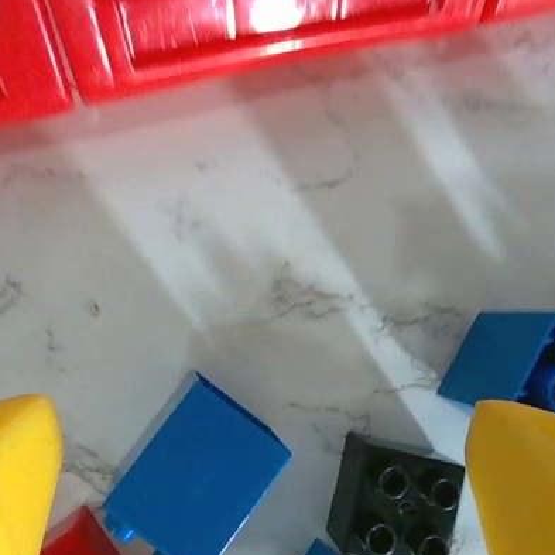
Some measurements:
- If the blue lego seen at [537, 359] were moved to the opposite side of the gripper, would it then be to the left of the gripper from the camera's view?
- yes
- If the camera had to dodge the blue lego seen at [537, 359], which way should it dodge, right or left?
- left
